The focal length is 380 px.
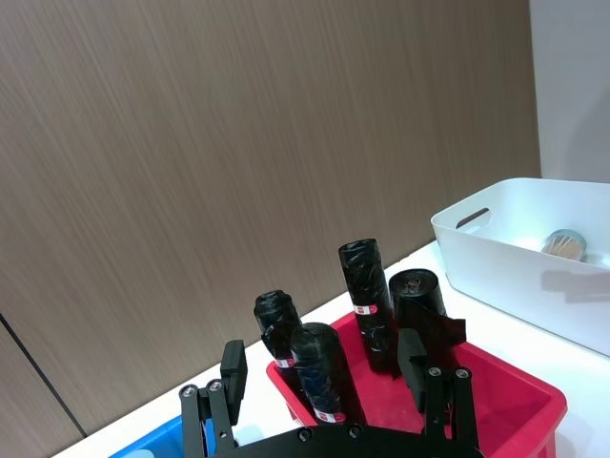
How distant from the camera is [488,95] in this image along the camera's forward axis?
736 millimetres

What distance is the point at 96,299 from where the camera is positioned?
48.3 centimetres

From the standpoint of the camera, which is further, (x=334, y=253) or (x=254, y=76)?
(x=334, y=253)

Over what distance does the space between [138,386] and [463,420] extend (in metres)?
0.510

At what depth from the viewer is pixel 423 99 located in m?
0.667

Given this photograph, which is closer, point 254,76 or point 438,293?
point 438,293

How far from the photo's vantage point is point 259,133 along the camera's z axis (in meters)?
0.546

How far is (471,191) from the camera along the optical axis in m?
0.763

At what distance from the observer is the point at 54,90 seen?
427 mm

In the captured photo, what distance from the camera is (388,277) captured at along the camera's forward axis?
25.99 inches

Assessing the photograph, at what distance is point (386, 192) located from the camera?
26.29 inches

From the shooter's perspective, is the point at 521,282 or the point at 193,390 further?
the point at 521,282

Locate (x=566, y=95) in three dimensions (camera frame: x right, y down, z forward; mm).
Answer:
(519, -255, 742)

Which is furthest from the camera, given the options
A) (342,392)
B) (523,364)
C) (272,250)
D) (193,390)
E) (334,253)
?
(334,253)

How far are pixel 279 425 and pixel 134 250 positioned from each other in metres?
0.286

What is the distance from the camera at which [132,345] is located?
1.686 ft

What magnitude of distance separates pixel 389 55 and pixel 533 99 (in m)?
0.388

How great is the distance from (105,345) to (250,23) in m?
0.478

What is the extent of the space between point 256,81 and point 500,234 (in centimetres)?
46.0

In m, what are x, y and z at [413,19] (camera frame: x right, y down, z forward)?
(0.180, -0.343, 0.627)

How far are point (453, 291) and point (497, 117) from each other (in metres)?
0.402

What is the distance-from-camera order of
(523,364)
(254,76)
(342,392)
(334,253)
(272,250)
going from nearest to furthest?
(342,392) < (523,364) < (254,76) < (272,250) < (334,253)

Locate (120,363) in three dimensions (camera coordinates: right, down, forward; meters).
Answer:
(-0.254, 0.191, 0.510)
